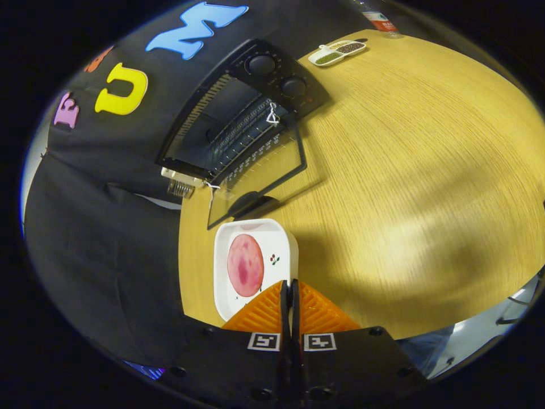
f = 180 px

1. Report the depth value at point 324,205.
I'd estimate 9.0 inches.
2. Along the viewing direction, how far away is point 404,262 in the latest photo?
Approximately 5.4 inches.
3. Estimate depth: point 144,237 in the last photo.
23.7 inches or so.
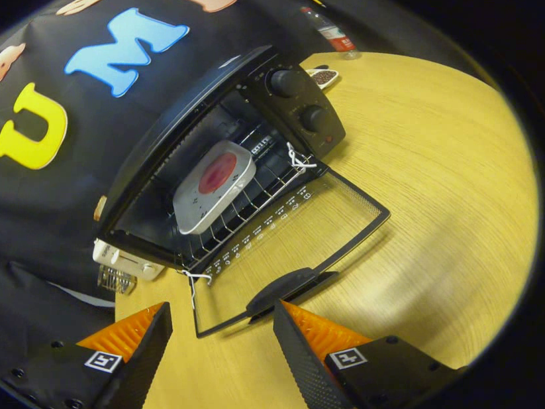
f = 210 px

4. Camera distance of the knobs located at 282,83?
It's roughly 7.6 inches from the lens.
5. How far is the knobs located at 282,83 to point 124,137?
Roughly 21.6 inches.
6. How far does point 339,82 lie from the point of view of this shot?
That's 17.4 inches.
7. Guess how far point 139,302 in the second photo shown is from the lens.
13.9 inches from the camera.
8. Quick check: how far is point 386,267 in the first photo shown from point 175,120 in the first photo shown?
roughly 15.0 inches
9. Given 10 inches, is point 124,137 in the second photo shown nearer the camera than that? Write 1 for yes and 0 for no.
0
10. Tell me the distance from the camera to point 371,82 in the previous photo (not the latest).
Close to 8.5 inches.
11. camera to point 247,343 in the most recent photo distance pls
Maybe 7.9 inches.
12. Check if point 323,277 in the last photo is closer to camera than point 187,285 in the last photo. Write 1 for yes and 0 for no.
1
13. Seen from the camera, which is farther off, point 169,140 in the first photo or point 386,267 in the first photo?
Point 169,140 in the first photo is deeper.
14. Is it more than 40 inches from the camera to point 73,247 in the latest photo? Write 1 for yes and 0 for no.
0
